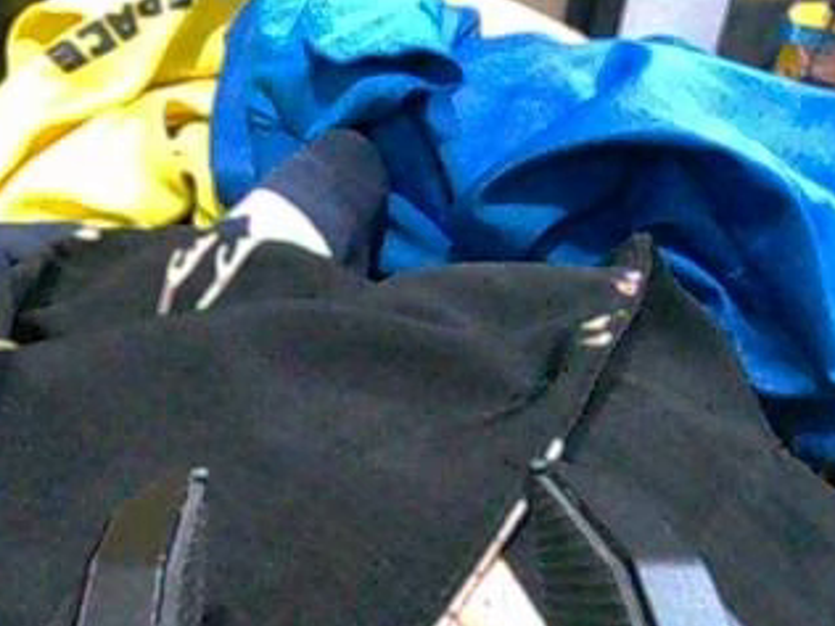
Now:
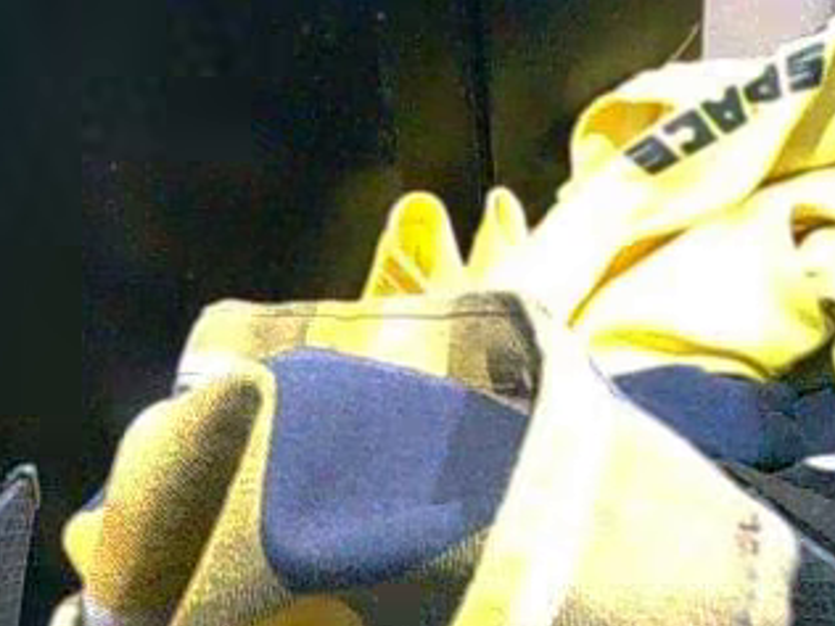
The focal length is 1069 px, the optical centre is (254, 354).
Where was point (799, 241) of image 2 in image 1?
[174, 132]
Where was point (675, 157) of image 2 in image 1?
[84, 58]
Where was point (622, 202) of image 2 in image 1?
[41, 91]
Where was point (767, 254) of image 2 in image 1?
[145, 138]
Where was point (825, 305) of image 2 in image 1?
[185, 177]
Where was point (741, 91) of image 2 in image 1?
[134, 7]
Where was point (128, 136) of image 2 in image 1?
out of view
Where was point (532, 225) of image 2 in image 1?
out of view
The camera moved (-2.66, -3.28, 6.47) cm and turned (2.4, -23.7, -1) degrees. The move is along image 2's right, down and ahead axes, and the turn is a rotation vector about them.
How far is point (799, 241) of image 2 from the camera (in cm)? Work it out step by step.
Same point in image 1: (174, 132)
Lens distortion: small
Without the rotation = (174, 132) rotated by (-2.4, 23.7, 1) degrees = (634, 170)
Disparity in x = 634 − 799 = -165 px
Pixels from centre = 634 − 254 = 380 px
Depth = (focal length × move right − pixels from centre × move ahead) ÷ disparity = (1069 × (-2.66) − 380 × 6.47) ÷ (-165) = (-2843.54 − 2458.6) ÷ (-165) = -5302.14 ÷ (-165) = 32.1 cm
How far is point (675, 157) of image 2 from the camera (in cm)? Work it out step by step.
Same point in image 1: (84, 58)
Lens distortion: small
Without the rotation = (84, 58) rotated by (-2.4, 23.7, 1) degrees = (538, 101)
Disparity in x = 538 − 675 = -137 px
Pixels from centre = 538 − 254 = 284 px
Depth = (focal length × move right − pixels from centre × move ahead) ÷ disparity = (1069 × (-2.66) − 284 × 6.47) ÷ (-137) = (-2843.54 − 1837.48) ÷ (-137) = -4681.02 ÷ (-137) = 34.2 cm
